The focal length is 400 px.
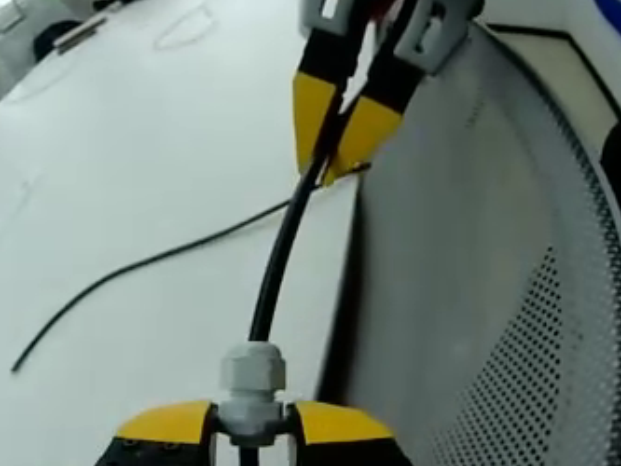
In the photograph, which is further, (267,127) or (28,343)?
(267,127)

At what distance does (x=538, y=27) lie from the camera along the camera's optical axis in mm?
1914

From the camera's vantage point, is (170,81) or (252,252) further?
(170,81)

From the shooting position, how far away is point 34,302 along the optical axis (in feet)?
1.370

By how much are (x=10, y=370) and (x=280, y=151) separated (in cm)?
45.4

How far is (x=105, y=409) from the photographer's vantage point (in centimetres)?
32.5

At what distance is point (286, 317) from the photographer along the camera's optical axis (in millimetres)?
365

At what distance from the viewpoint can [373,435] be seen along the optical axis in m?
0.086

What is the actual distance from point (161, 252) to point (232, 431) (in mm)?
366

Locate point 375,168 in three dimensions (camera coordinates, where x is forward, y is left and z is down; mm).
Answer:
(428, -73, -70)

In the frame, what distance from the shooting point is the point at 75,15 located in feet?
4.423

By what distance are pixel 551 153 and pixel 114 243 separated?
47.5 cm

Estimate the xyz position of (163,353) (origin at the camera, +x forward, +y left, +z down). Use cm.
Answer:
(35.8, 14.3, 12.1)

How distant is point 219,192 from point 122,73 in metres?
0.550

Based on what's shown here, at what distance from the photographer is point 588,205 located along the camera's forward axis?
0.127m

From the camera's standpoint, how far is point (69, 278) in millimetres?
434

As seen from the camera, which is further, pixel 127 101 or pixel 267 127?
pixel 127 101

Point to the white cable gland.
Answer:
(254, 379)
